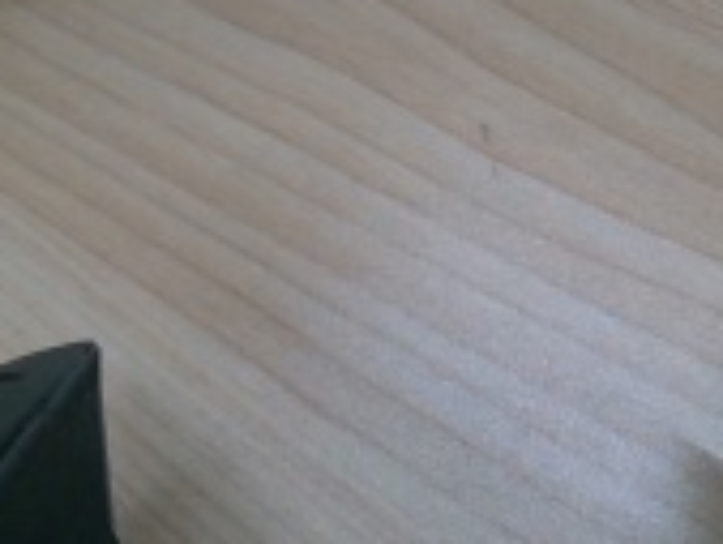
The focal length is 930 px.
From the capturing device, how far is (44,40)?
14.4 cm

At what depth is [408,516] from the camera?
10.4 centimetres

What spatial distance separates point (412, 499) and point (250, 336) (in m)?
0.029

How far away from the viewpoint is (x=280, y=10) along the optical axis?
0.148 meters

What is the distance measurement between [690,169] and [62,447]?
0.309 feet

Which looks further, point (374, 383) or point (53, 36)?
point (53, 36)

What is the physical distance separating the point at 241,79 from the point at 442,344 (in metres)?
0.053

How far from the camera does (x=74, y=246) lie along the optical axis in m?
0.124

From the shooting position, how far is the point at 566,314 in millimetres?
119

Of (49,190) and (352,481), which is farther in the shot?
(49,190)

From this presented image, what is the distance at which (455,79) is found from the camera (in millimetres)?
140

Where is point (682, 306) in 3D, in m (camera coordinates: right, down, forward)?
(0.041, 0.004, 0.119)

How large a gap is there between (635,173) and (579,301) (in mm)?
23

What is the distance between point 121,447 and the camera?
0.357 ft

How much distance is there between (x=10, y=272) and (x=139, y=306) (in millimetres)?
18

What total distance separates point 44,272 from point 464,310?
0.055 meters

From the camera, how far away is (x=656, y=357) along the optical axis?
11.5 cm

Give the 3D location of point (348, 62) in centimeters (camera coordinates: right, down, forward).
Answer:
(-0.2, -3.1, 14.2)

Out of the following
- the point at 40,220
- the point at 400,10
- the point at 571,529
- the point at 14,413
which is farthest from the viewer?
the point at 400,10

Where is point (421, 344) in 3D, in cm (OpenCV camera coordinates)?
(0.7, 0.9, 11.6)

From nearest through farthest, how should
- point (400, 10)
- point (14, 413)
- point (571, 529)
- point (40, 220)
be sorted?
point (14, 413) < point (571, 529) < point (40, 220) < point (400, 10)

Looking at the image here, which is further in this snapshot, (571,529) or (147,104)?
(147,104)

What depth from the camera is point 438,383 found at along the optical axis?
11.3 cm
